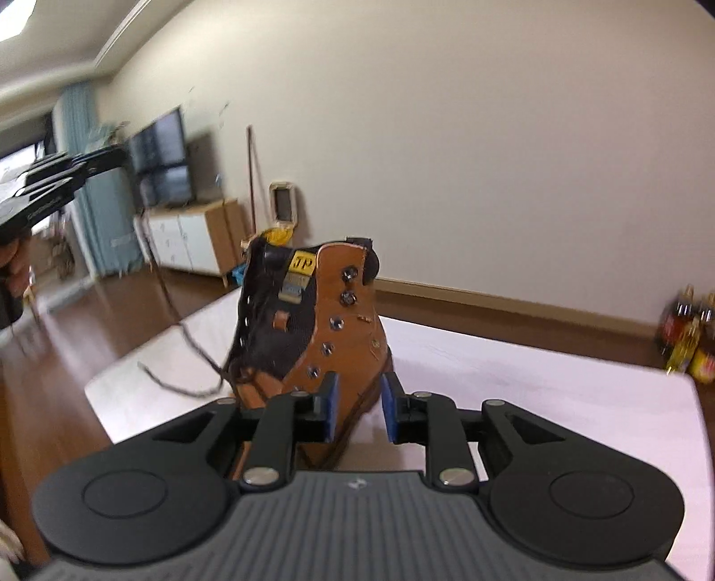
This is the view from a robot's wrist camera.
**Question:** Determine the additional camera distance of the point at (480, 301) over the white table near (559, 380).
**Answer:** 4.9 ft.

**Question:** How far is the white table near (559, 380) from the point at (480, 301)?
**Answer:** 5.1 ft.

**Question:** Camera distance of the point at (425, 169)?
**Answer:** 5.2 ft.

**Question:** Tell me how far into the scene the point at (412, 183) sits, measured from the camera.
**Answer:** 5.4 ft.

**Question:** Is the point at (242, 206) or is the point at (131, 183) the farther one from the camera?
**Answer:** The point at (131, 183).

**Question:** Camera-to-point at (282, 69) range?
**Answer:** 5.1 ft.

